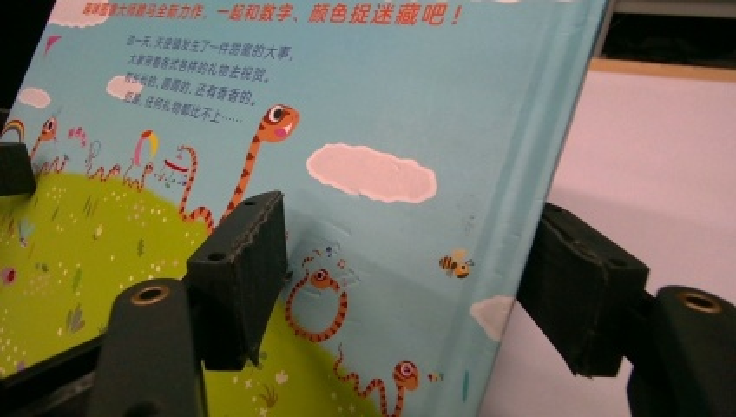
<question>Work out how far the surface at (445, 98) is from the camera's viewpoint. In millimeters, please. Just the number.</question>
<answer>96</answer>
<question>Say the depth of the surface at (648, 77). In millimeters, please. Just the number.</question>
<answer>372</answer>
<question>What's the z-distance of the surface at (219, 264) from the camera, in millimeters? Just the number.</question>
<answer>71</answer>
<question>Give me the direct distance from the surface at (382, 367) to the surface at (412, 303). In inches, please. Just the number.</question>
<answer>0.7</answer>
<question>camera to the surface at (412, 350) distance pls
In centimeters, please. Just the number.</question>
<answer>8.9</answer>
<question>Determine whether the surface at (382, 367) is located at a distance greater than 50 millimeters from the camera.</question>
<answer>Yes</answer>
